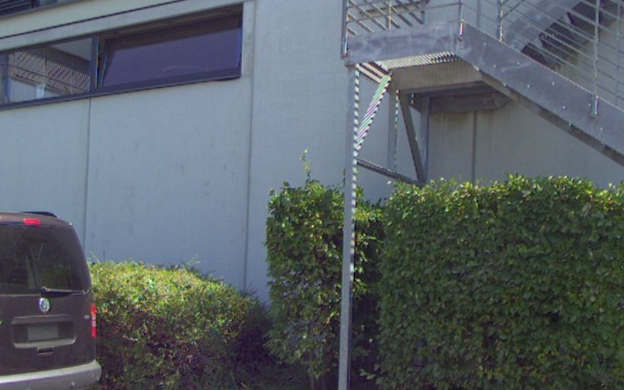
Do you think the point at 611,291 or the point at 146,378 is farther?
the point at 146,378

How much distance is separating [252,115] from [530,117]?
341 centimetres

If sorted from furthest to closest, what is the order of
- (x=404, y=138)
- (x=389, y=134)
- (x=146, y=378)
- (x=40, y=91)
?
(x=40, y=91) > (x=404, y=138) > (x=389, y=134) > (x=146, y=378)

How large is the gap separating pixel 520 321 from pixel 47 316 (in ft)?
12.6

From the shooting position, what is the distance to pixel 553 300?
603 cm

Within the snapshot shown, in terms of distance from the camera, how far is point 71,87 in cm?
1156

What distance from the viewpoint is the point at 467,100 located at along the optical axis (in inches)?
346

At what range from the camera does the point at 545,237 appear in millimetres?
6084

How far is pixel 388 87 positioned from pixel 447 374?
2973 millimetres

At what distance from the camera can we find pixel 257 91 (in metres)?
10.1

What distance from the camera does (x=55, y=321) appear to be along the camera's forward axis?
20.5 ft

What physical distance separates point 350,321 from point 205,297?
1.53 m

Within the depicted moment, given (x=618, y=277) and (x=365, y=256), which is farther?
(x=365, y=256)

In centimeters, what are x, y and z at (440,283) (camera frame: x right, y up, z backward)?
(103, -70, -639)

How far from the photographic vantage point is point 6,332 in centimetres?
588

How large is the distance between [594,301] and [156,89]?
684 centimetres

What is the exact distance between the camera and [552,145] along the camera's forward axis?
8.40 metres

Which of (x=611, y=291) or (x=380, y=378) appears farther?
(x=380, y=378)

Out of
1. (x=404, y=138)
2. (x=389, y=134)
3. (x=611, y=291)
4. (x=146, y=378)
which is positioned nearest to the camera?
(x=611, y=291)

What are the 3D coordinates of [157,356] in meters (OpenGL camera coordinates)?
(-1.51, -1.52, -7.29)

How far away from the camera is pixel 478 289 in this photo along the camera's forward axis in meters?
6.26

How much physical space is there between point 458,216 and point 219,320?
8.94 ft

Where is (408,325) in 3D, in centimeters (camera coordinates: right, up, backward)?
(80, -105, -649)
